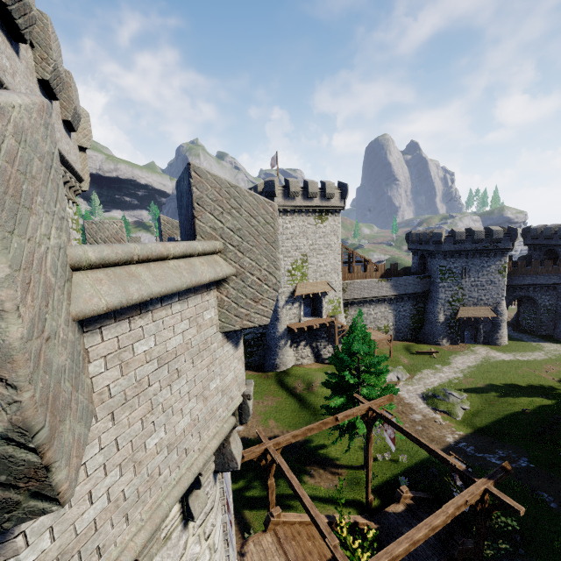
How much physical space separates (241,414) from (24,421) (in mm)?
3922

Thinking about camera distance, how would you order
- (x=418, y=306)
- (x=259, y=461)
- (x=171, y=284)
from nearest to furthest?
(x=171, y=284) → (x=259, y=461) → (x=418, y=306)

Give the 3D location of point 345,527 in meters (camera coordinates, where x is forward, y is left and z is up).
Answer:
(8.82, -2.05, -7.76)

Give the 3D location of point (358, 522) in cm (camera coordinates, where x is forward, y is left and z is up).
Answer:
(1391, -389, -1202)

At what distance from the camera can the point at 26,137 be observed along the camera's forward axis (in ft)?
4.49

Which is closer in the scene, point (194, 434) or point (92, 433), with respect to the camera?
point (92, 433)

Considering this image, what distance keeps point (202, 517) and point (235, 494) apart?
56.8 ft

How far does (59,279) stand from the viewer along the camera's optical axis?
1.62 m

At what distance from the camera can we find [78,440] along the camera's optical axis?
1631 millimetres

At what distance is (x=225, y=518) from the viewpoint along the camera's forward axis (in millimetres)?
6930

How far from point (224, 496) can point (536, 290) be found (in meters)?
56.1

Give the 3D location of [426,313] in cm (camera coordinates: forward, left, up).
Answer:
(4341, -2258, -509)

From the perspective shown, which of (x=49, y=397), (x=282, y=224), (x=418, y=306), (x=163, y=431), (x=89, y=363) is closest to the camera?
(x=49, y=397)

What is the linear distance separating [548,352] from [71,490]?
53.8 meters

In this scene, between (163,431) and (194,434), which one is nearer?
(163,431)

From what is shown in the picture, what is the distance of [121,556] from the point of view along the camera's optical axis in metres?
2.59

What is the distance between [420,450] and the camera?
21.1 m

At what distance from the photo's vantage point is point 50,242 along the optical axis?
1539 millimetres

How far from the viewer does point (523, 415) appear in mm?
24125

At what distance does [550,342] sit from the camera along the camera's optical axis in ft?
138

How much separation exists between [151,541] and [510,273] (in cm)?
5479

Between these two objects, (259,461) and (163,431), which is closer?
(163,431)

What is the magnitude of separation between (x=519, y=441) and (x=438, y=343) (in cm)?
2227
